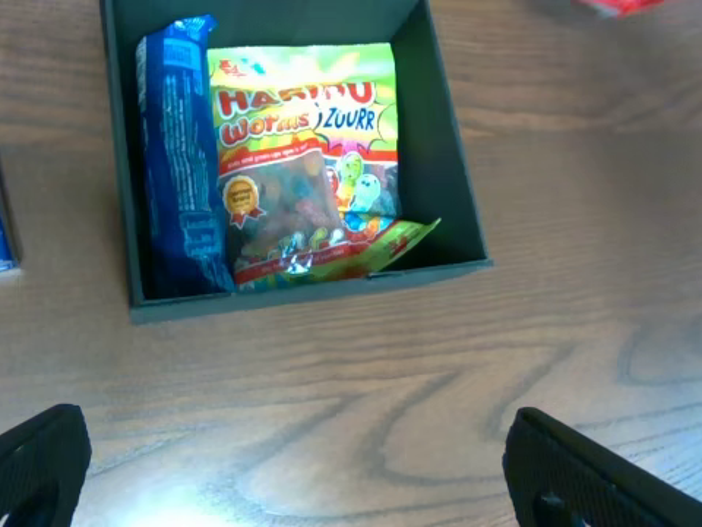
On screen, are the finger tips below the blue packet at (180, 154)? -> yes
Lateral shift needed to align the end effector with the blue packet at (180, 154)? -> left 63 millimeters
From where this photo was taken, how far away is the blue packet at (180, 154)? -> 268 millimeters
